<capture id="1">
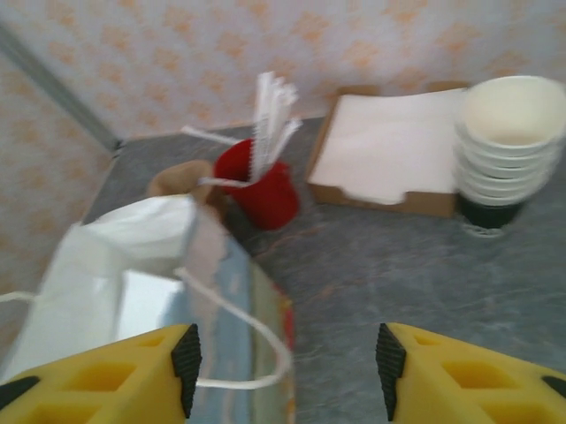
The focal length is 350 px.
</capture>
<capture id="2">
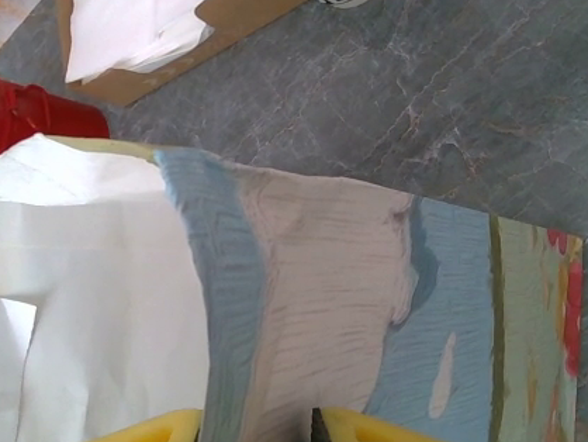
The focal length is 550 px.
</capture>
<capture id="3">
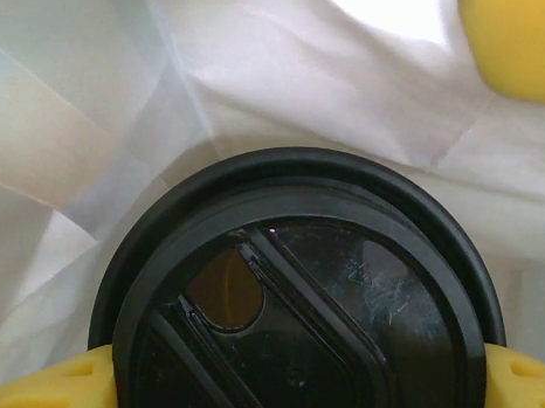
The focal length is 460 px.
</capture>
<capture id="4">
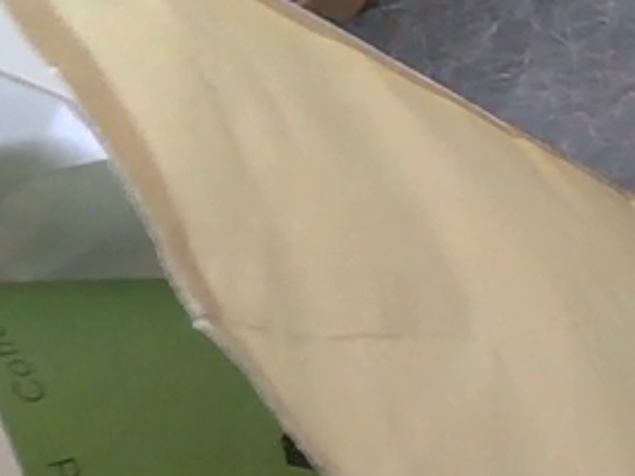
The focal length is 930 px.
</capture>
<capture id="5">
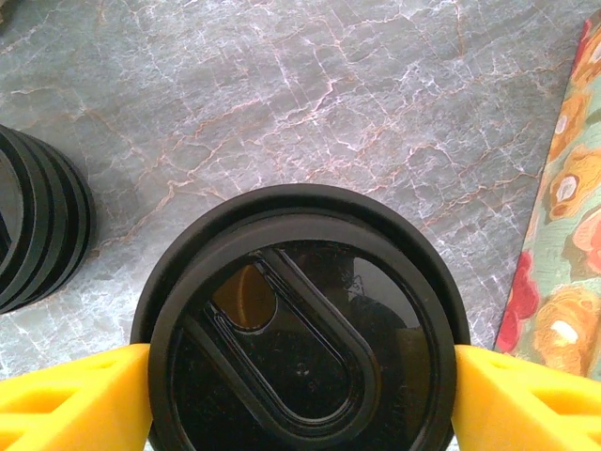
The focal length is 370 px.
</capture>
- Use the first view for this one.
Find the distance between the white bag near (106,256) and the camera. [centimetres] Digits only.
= 31.4
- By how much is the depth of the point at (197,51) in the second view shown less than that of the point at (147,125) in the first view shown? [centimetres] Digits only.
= 40.2
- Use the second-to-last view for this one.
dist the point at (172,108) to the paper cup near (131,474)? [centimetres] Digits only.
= 6.2
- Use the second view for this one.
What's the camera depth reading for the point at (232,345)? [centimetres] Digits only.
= 7.9
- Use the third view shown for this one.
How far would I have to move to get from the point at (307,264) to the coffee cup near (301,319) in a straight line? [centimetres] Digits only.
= 1.0
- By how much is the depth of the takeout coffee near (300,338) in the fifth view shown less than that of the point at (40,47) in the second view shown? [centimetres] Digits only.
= 49.2
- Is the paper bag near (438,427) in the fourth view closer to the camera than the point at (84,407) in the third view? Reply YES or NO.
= NO
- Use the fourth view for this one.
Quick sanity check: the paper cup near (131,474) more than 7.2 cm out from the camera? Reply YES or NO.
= YES
